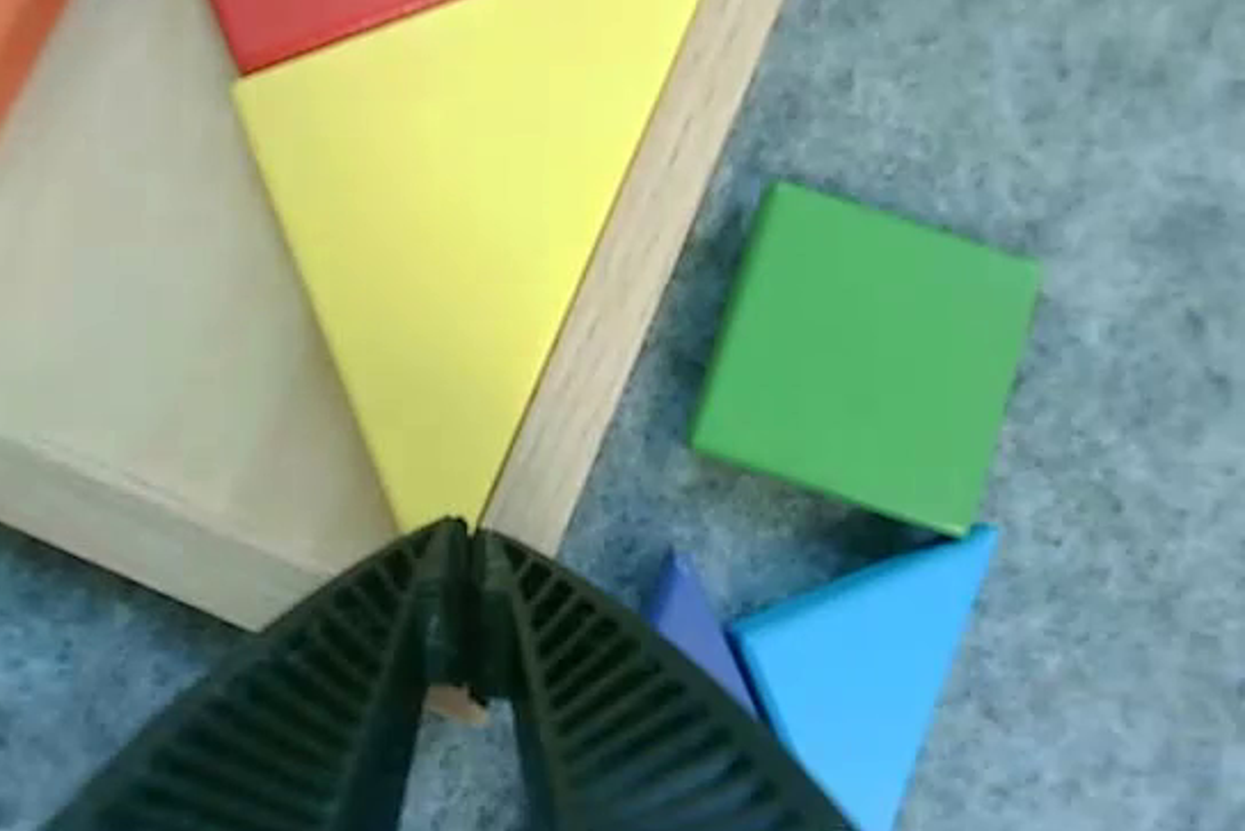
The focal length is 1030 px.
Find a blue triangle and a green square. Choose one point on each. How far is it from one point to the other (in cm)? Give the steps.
Blue triangle: at (845, 660), depth ≈ 12.4 cm
Green square: at (861, 378), depth ≈ 12.6 cm
Difference in the image plane ≈ 3.4 cm
Depth difference = 12.6 - 12.4 = 0.2 cm
Total distance = √(difference in the image plane² + depth difference²) = √(3.4² + 0.2²) = 3.4 cm
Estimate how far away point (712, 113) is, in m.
0.130
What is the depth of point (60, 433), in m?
0.130
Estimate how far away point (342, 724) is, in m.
0.090
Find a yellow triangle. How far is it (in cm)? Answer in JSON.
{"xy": [445, 152], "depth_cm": 12.8}
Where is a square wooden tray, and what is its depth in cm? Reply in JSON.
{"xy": [58, 333], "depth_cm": 13.2}
